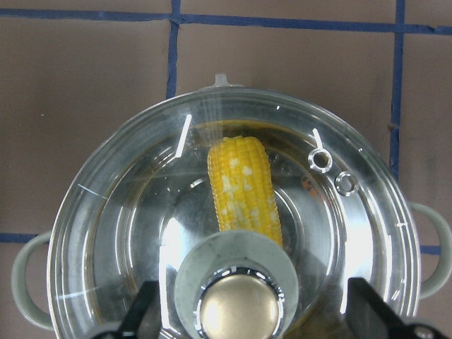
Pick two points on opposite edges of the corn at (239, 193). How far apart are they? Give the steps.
Physical size ≈ 4.8 cm
Edge pixels: (214, 198), (272, 188)
Size in pixels = √((272 - 214)² + (198 - 188)²) = 59 px
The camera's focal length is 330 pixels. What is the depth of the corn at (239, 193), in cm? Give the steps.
Depth = focal length · physical size / size in pixels = 330 · 4.8 / 59 = 26.8 cm
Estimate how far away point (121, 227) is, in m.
0.269
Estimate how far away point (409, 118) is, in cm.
36.3
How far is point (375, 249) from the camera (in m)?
0.240
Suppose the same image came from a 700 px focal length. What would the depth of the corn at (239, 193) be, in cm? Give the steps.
Depth = focal length · physical size / size in pixels = 700 · 4.8 / 59 = 56.9 cm
